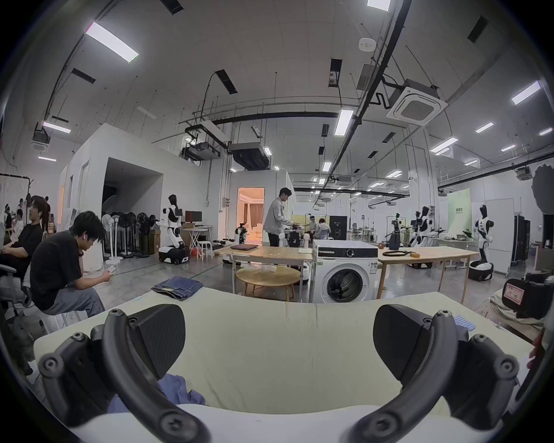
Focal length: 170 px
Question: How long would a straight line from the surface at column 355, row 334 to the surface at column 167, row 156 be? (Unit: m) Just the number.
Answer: 5.76

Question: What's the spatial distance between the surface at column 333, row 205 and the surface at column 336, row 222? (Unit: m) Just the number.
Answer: 0.87

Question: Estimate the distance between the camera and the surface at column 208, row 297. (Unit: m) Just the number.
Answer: 0.90

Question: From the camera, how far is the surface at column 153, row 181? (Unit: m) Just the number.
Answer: 4.15

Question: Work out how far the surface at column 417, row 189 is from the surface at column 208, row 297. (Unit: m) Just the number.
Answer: 7.41

